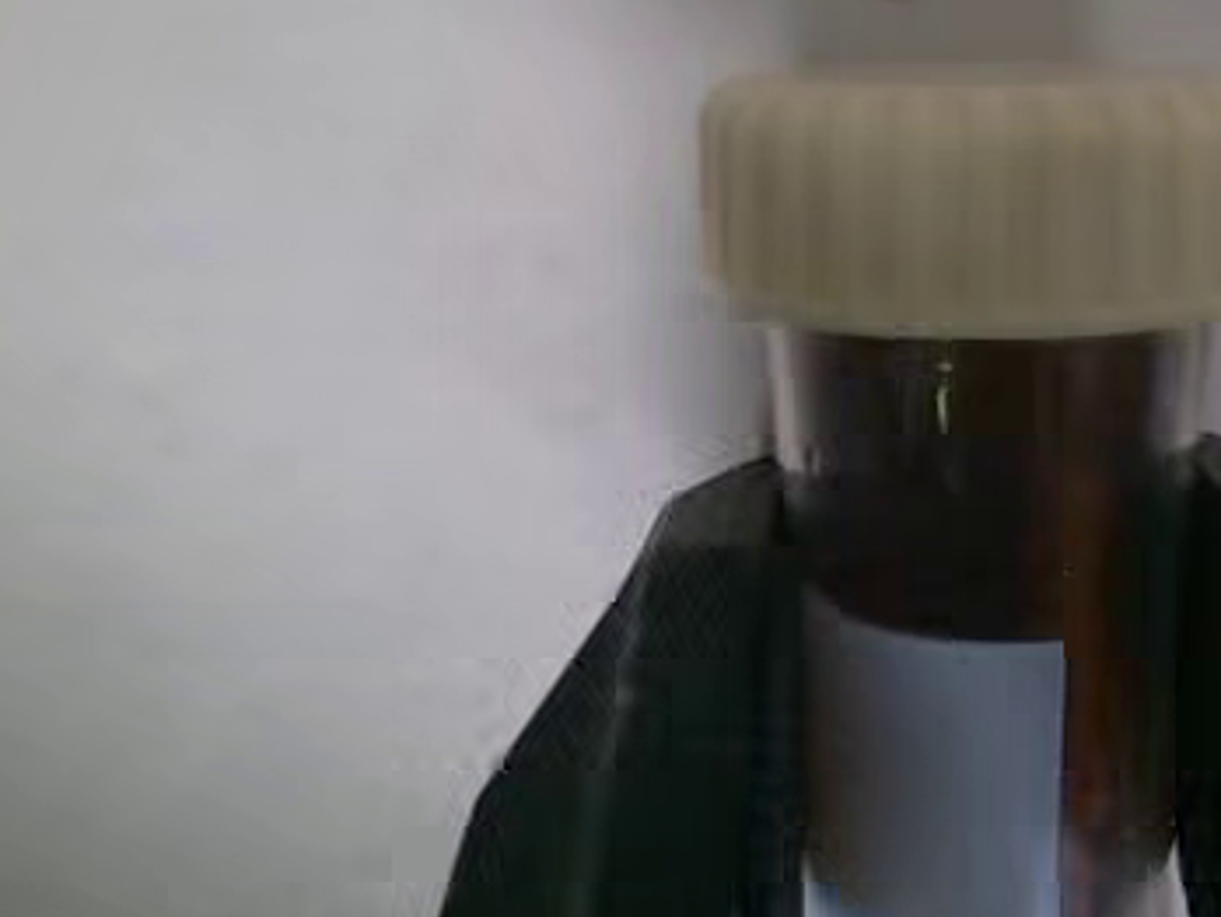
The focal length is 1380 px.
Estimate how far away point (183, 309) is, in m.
0.106
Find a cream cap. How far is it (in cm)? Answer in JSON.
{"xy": [988, 208], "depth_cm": 6.9}
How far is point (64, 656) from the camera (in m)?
0.113
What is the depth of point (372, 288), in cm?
10.5
